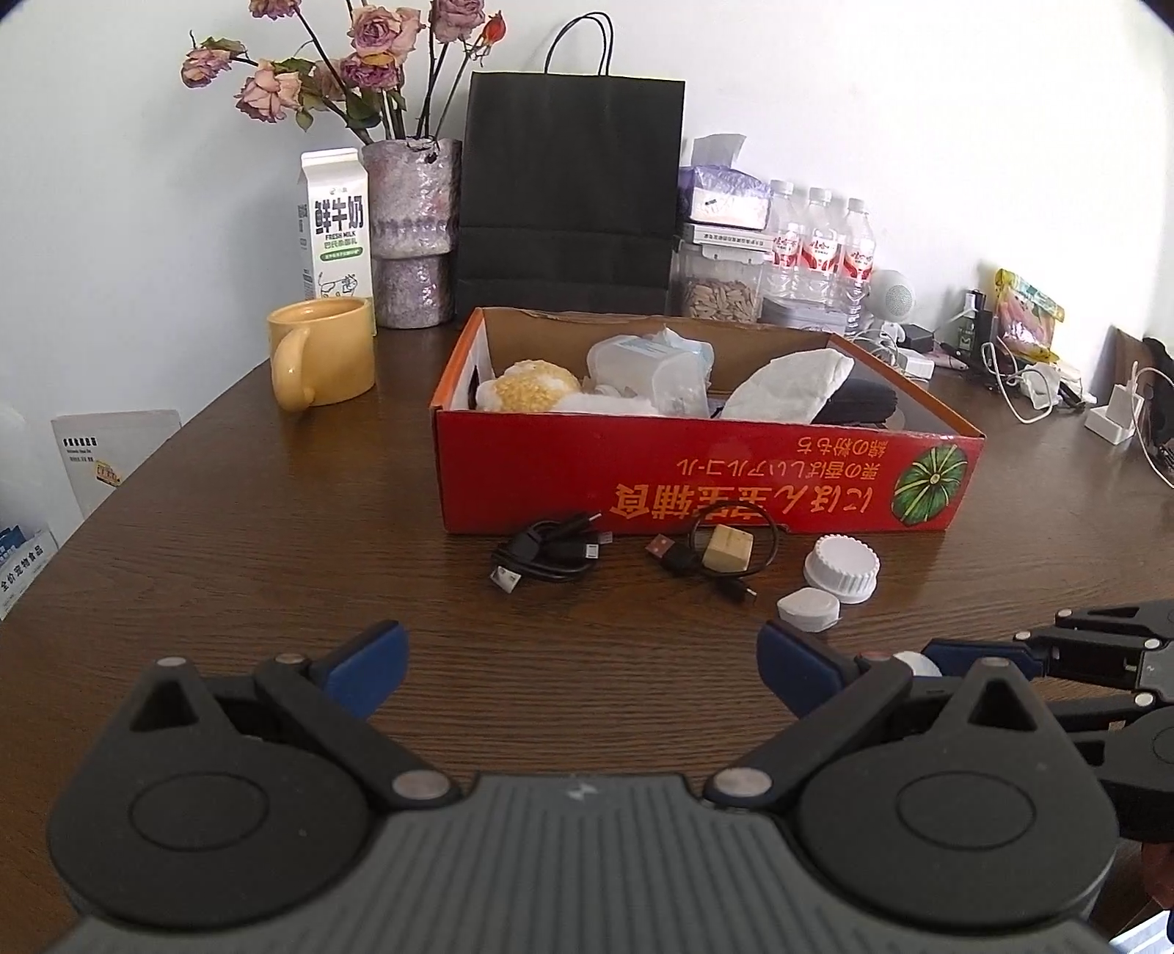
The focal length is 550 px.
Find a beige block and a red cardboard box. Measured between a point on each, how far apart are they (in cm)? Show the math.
Beige block: pixel (726, 551), depth ≈ 26.0 cm
Red cardboard box: pixel (704, 485), depth ≈ 27.4 cm
Difference in the image plane ≈ 3.3 cm
Depth difference = 27.4 - 26.0 = 1.4 cm
Total distance = √(difference in the image plane² + depth difference²) = √(3.3² + 1.4²) = 3.6 cm
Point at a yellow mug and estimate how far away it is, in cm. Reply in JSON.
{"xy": [323, 353], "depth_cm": 40.0}
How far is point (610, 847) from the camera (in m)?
0.05
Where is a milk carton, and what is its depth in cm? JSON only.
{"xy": [334, 221], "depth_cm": 51.1}
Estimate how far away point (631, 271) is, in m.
0.61
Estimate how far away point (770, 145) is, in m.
0.63
